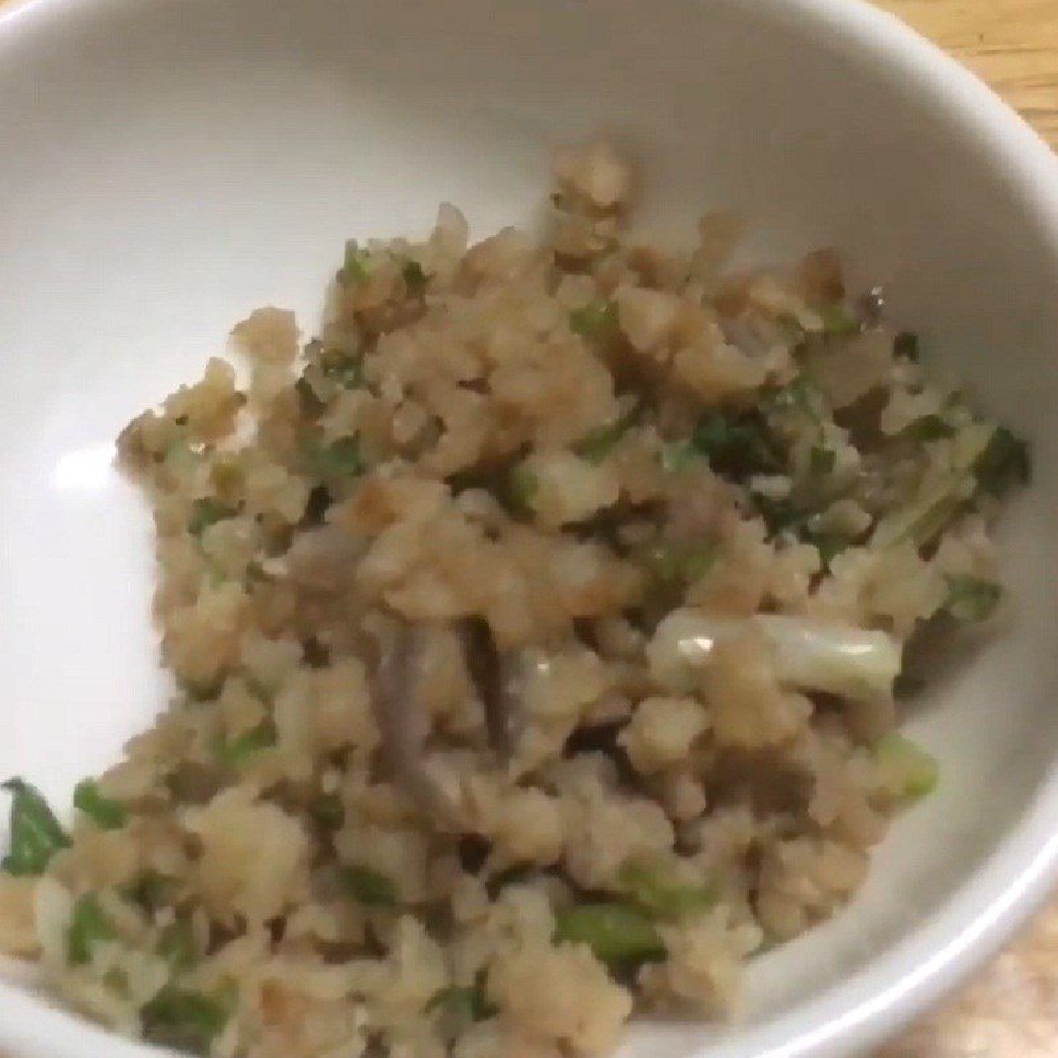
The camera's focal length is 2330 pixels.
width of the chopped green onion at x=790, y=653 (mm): 7
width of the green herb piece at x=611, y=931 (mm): 6
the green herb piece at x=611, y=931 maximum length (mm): 11
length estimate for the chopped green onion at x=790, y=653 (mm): 25
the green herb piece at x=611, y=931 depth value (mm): 229
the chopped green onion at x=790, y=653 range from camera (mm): 236
